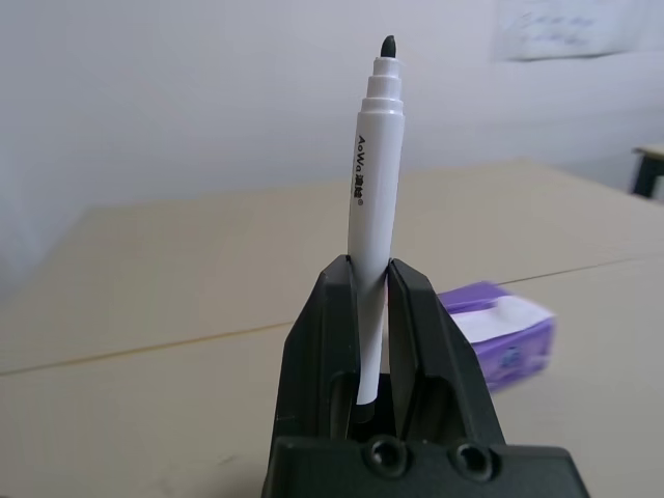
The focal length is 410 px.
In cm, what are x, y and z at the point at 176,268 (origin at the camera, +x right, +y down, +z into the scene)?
(-23.5, 2.5, 61.5)

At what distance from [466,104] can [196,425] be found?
1.108 m

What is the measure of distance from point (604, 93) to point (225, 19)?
116.1cm

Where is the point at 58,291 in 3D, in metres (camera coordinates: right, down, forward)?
(-0.389, 0.056, 0.575)

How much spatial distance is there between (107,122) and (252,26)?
400 mm

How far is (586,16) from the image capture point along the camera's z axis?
1158 millimetres

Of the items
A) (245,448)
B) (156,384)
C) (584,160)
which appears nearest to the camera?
(245,448)

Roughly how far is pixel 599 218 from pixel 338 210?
17.85 inches

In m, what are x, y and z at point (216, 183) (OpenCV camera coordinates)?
(-0.297, -0.176, 1.046)

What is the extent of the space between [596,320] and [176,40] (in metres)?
0.954

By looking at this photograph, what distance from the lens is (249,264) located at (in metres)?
0.613

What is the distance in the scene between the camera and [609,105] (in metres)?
1.301

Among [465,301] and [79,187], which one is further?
[79,187]

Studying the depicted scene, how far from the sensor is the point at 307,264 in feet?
1.980

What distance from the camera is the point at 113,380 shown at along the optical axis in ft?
1.348

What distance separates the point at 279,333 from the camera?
46.6 cm

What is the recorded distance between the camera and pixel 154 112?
944mm

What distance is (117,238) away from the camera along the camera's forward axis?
72.8 cm

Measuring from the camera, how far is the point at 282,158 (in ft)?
3.500

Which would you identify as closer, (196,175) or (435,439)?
(435,439)

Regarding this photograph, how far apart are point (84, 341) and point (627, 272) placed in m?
0.687

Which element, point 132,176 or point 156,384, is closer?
point 156,384

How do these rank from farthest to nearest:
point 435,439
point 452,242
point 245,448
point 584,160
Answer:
point 584,160 → point 452,242 → point 245,448 → point 435,439
